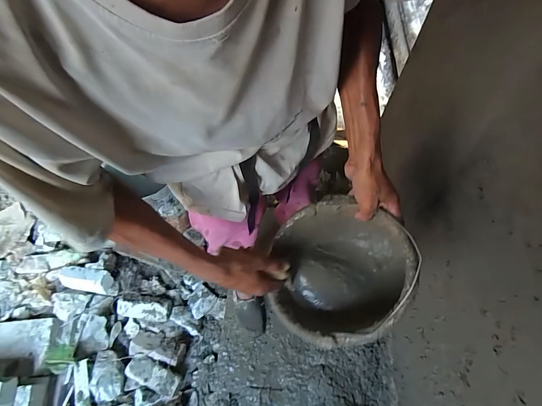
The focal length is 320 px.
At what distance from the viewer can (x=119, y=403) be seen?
1171 mm

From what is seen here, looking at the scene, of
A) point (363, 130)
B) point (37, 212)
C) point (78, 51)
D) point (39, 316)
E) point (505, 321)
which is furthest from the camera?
point (39, 316)

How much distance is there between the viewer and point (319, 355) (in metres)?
1.204

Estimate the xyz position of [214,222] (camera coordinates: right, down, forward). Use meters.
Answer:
(-0.120, 0.041, 0.683)

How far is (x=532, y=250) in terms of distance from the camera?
0.520m

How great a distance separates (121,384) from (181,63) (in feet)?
4.270

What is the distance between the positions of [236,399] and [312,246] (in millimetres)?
867

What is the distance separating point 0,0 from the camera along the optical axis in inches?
6.72

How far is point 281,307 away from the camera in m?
0.575

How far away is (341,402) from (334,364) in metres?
0.121

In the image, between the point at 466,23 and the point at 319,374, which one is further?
the point at 319,374

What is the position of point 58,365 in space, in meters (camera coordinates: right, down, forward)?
(-0.751, 0.573, 1.135)

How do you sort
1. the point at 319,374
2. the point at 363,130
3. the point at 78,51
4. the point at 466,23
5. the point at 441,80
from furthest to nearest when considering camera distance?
the point at 319,374
the point at 441,80
the point at 466,23
the point at 363,130
the point at 78,51

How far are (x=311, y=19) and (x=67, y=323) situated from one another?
1.489 meters

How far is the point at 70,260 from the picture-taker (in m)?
1.407

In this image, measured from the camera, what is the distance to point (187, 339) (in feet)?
4.303

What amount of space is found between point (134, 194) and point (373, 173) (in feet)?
1.126

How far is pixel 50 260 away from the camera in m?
1.410

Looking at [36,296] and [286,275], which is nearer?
[286,275]

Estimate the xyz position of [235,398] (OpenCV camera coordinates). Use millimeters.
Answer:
(-132, 728, 1199)

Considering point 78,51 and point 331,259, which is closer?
point 78,51

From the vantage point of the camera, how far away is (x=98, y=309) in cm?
135.2

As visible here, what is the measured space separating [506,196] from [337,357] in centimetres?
85.5
